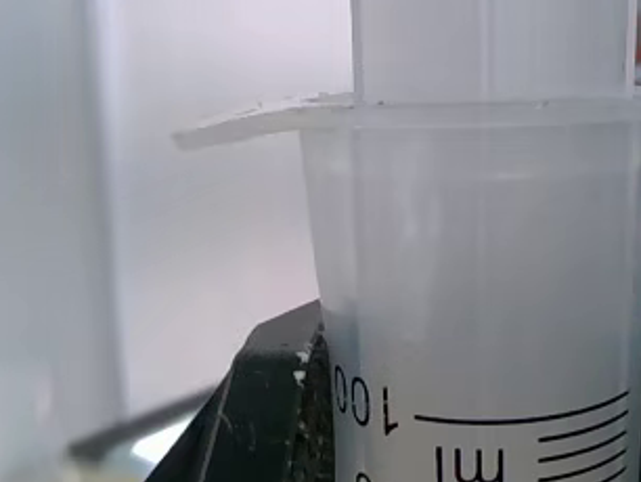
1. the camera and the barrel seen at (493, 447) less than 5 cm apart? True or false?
false
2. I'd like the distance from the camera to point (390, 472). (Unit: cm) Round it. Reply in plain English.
Point (390, 472) is at a depth of 8 cm.
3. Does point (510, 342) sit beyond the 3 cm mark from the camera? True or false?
true
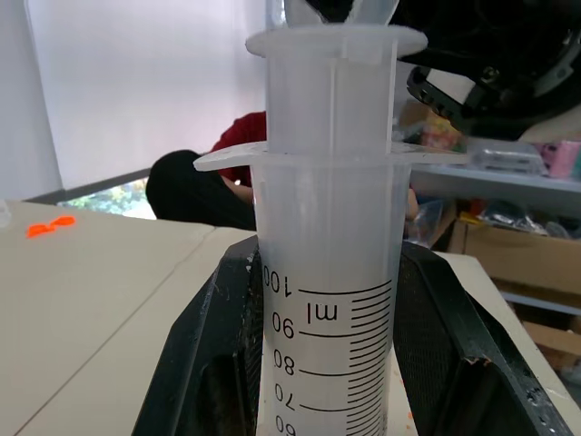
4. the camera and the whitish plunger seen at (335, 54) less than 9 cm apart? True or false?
true
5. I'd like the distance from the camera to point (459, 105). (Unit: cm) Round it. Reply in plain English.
Point (459, 105) is at a depth of 12 cm.
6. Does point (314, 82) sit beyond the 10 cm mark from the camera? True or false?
false
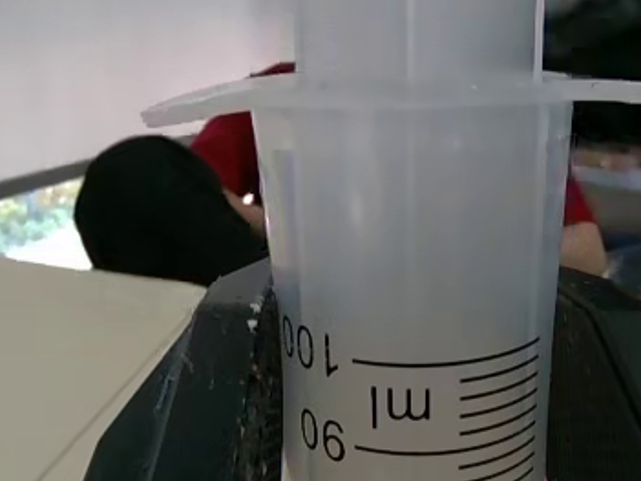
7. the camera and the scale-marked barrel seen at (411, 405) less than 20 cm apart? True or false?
true
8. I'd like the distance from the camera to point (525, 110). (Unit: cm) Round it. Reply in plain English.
Point (525, 110) is at a depth of 7 cm.
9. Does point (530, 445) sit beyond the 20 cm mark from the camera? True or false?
false
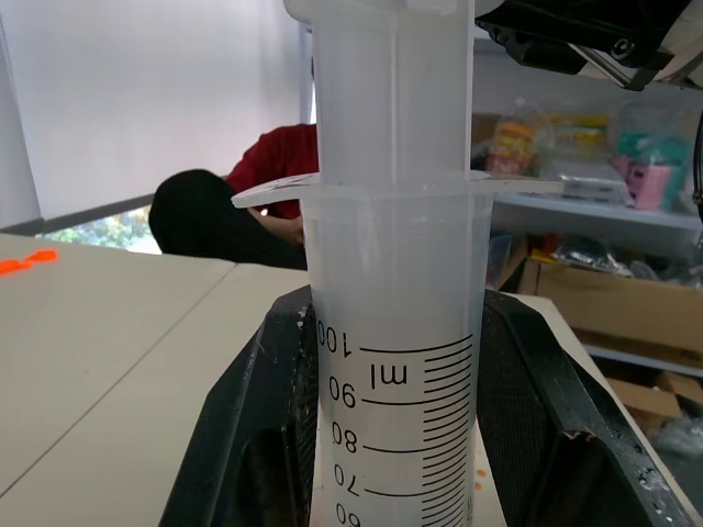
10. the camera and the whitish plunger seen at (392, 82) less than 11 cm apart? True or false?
true
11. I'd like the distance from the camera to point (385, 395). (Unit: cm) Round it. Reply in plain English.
Point (385, 395) is at a depth of 8 cm.
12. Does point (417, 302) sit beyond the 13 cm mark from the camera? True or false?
false
